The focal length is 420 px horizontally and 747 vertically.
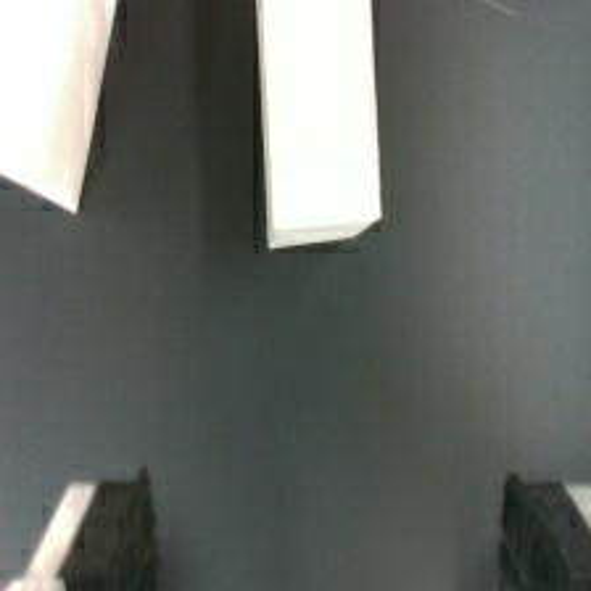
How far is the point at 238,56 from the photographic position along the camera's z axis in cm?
14.7

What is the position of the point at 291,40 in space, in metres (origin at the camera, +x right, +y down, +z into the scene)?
(-0.002, -0.040, 0.120)

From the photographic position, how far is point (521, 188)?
0.158 m

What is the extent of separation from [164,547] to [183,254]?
5.5 cm

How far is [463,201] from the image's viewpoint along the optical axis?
155mm

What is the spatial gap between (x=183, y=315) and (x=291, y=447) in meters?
0.045

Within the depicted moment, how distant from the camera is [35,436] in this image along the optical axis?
135 millimetres

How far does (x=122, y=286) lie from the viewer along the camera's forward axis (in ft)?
0.460

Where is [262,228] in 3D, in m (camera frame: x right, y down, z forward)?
(-0.013, -0.012, 0.146)

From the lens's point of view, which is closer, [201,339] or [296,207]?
[296,207]

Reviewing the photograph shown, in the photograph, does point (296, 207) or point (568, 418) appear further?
point (568, 418)

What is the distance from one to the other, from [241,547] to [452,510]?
7.6cm

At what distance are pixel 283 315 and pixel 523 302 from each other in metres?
0.090

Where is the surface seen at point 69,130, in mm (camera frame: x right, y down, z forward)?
(-75, -29, 136)

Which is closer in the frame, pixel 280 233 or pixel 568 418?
pixel 280 233

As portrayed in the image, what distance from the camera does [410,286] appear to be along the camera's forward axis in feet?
0.498

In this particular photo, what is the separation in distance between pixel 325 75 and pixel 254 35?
0.040 metres

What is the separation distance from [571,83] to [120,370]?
0.177 metres

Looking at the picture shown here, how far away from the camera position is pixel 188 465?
0.462 feet

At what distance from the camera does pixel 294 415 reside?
0.145 meters

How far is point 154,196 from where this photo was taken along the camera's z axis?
0.142 m
